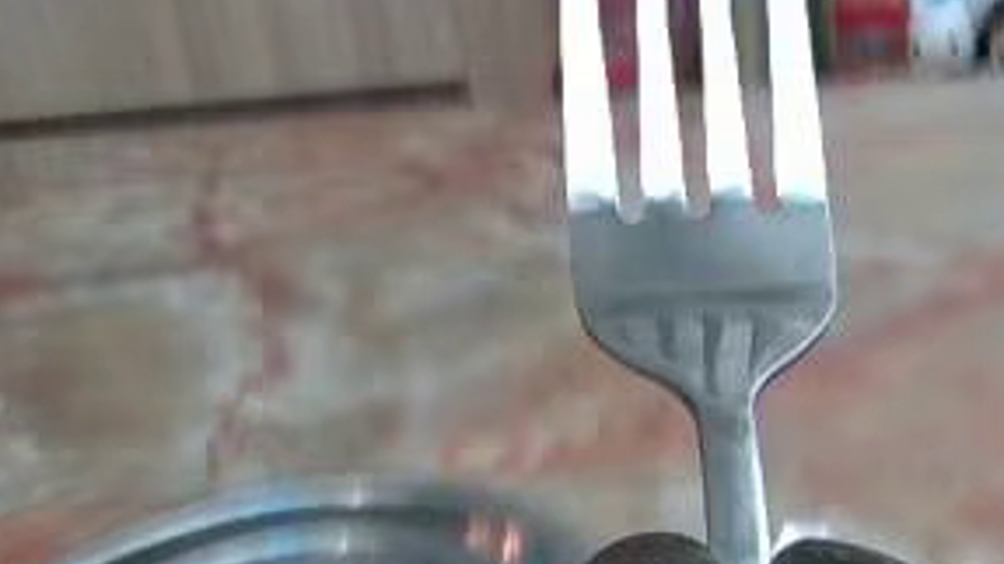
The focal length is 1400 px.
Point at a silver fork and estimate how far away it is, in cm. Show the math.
Location: (711, 296)
Opposite edges: (572, 246), (829, 218)
Span in the image = √((829 − 572)² + (246 − 218)²) = 259 px
Real span ≈ 2.4 cm
Depth = focal length × real span / span in the image = 1400 × 2.4 / 259 = 13.0 cm
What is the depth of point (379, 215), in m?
0.85
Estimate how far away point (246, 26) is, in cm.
116.7
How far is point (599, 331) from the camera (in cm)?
12.6
